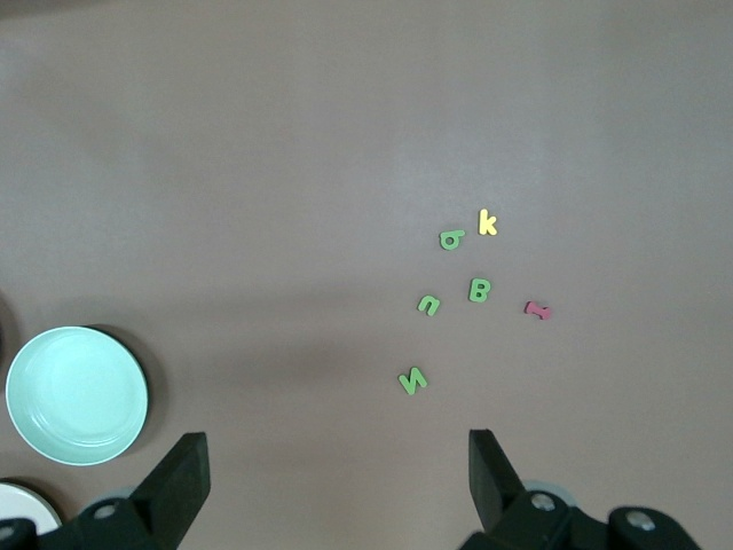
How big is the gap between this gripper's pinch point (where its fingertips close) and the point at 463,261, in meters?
0.466

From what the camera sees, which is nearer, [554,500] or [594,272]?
[554,500]

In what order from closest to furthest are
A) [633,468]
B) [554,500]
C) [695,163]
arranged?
[554,500] < [695,163] < [633,468]

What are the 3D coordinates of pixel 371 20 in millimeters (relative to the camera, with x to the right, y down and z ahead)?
(3, -335, 574)

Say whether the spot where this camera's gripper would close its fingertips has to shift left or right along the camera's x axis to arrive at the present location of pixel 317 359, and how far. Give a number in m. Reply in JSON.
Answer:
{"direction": "left", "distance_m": 0.061}

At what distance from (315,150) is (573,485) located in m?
0.592

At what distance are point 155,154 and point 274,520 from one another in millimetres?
550

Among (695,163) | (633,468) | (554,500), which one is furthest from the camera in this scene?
(633,468)

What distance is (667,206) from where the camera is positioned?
1.918ft

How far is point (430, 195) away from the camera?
1.949ft

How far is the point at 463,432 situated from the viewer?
0.624m

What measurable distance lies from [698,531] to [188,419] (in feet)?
2.442

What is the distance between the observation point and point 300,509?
2.114 ft

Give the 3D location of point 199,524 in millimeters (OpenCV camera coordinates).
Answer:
(-251, 367, 652)

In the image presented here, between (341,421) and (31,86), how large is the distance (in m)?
0.626

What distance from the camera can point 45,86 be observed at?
0.596 metres

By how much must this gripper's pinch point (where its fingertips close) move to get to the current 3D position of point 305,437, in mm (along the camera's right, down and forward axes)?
(-80, 169, 468)

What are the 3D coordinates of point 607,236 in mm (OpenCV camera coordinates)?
(320, -54, 591)

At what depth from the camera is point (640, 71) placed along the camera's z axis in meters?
0.569

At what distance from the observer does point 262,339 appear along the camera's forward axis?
620 mm

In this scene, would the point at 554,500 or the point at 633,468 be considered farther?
the point at 633,468

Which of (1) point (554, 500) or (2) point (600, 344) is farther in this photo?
(2) point (600, 344)

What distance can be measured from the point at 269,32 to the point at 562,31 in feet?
1.253

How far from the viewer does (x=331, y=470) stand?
63.6 centimetres

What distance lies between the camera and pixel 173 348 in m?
0.625

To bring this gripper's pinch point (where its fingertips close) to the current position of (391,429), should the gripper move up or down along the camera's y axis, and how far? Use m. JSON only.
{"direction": "down", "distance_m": 0.156}

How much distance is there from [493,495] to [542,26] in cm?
62.0
